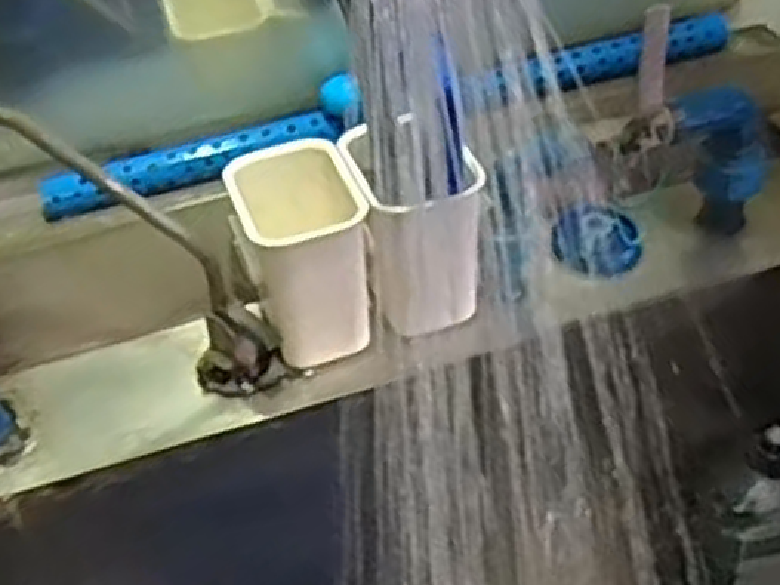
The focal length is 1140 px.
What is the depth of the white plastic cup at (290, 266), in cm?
69.6
